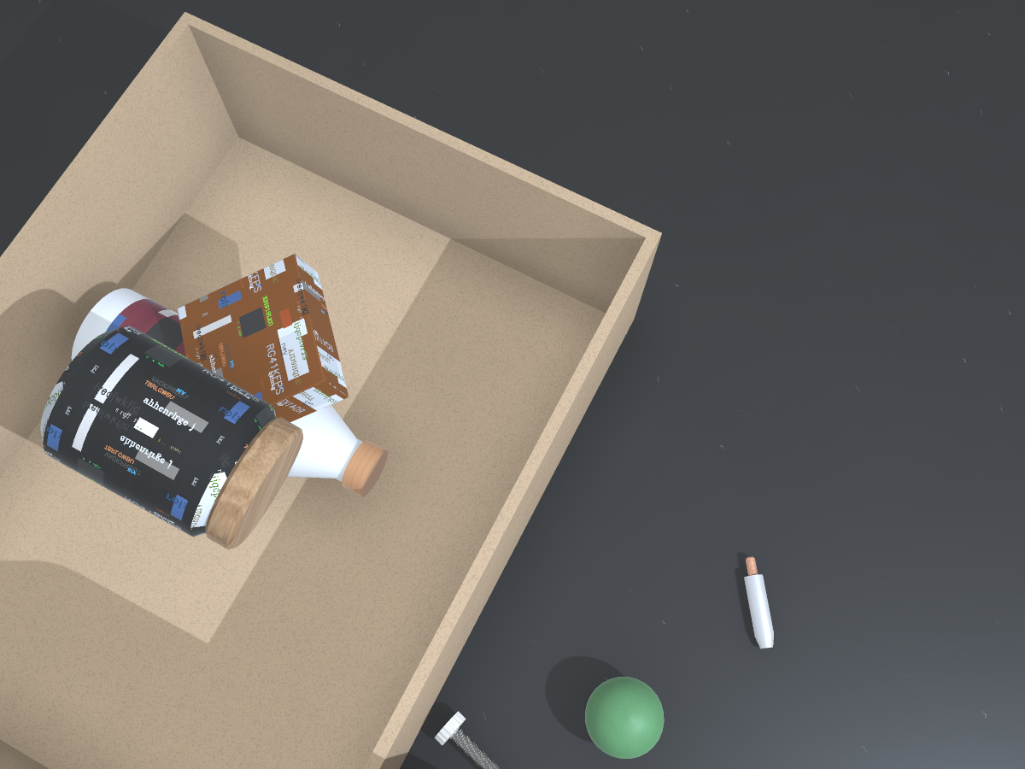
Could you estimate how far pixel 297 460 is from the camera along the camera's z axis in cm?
57.4

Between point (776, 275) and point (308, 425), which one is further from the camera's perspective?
point (776, 275)

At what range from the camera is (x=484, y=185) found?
0.58 metres

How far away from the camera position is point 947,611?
0.60 metres

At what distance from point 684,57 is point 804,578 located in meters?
0.37

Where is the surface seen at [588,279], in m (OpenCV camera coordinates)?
(0.046, -0.064, 0.621)

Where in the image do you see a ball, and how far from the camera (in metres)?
[624,718], 0.537 metres

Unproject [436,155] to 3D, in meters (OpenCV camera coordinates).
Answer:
(-0.042, -0.129, 0.573)

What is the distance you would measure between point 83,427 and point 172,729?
202 mm

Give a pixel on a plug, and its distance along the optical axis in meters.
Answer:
(758, 606), 0.588 meters

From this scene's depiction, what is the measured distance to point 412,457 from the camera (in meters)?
0.62

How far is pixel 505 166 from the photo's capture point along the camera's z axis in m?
0.55

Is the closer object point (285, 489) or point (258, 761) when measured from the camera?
point (258, 761)

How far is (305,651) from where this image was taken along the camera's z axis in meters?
0.58

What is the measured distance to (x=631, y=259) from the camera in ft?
1.87

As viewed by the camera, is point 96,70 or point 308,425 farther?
point 96,70

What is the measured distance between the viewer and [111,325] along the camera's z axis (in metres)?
0.58

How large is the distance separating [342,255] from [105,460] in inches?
9.43

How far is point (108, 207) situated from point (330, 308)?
143mm
